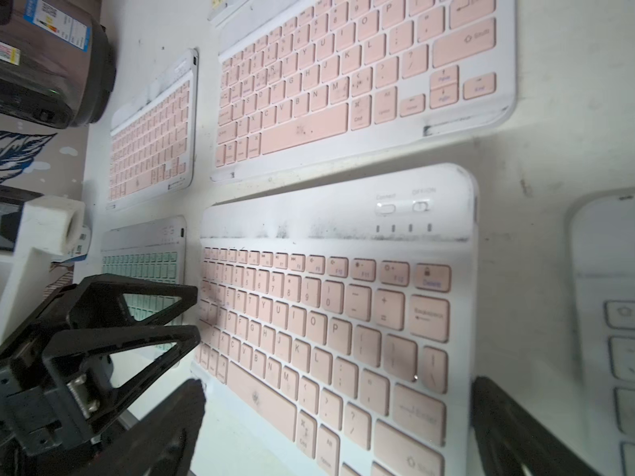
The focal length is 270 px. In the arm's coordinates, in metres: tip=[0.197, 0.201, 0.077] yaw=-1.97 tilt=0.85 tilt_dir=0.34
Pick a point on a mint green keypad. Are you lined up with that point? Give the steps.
Mint green keypad: at (142, 267)
Spot straight below the gripper: (382, 368)
Error right in the picture ≈ -0.334 m
Error up in the picture ≈ 0.045 m
Picture right, in the arm's axes = (cos(yaw), sin(yaw)) = (cos(-1.97), sin(-1.97)) = (-0.389, -0.921)
Picture up, in the arm's axes = (-sin(yaw), cos(yaw)) = (0.921, -0.389)
Move = error right × picture right + error up × picture up = -0.334 × (-0.389, -0.921) + 0.045 × (0.921, -0.389) = (0.171, 0.290) m
Goal = tip + move = (0.197, 0.201) + (0.171, 0.290) = (0.368, 0.491) m
Length of the move = √(0.171² + 0.290²) = 0.337 m
Lined up (within 0.02 m)? 0.337 ≥ 0.02, so no
